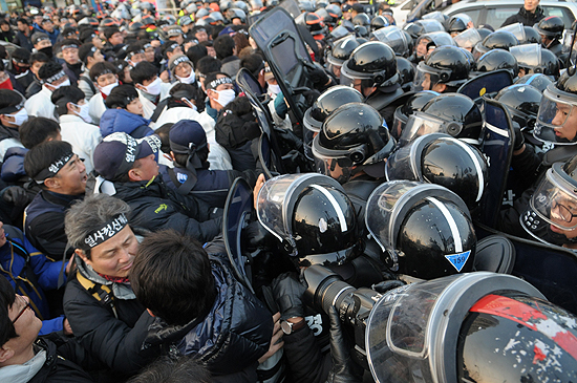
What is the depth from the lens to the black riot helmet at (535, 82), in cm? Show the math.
Opposite edges: (514, 83), (552, 81)
Actual size across the line of sight ≈ 37.4 cm
Size in pixels = sqrt((552 - 514)^2 + (83 - 81)^2) = 38 px
Focal length ≈ 360 px
Depth = focal length * actual size / size in pixels = 360 * 37.4 / 38 = 354.3 cm
